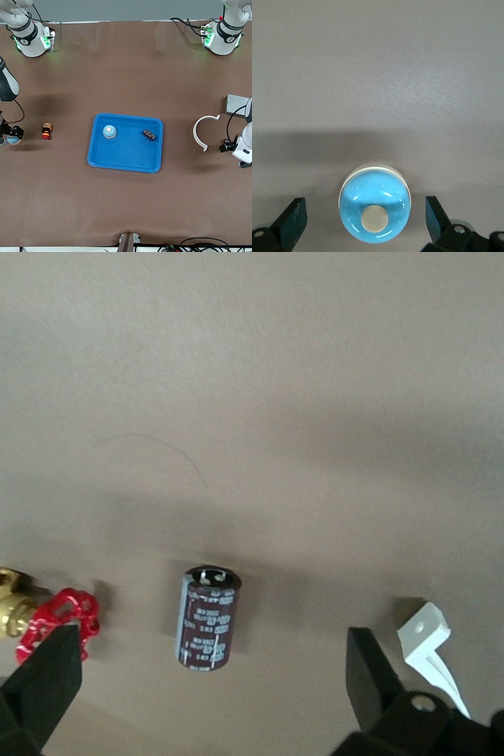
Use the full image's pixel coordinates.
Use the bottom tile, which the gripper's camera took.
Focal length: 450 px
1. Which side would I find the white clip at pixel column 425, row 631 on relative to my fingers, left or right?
Right, that's it.
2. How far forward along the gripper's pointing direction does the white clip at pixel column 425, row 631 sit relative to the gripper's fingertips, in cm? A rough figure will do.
About 5 centimetres, forward only.
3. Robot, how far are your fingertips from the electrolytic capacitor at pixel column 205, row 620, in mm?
About 59 millimetres.
